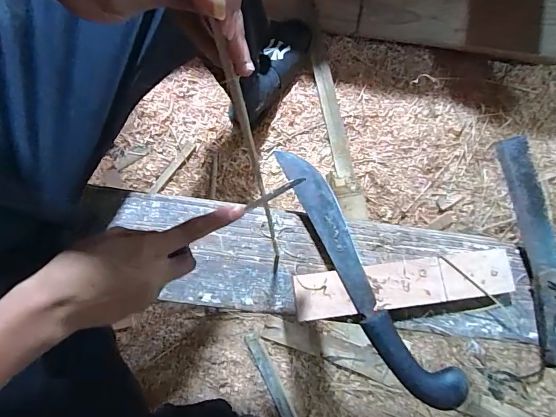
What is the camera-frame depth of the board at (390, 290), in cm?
47.8
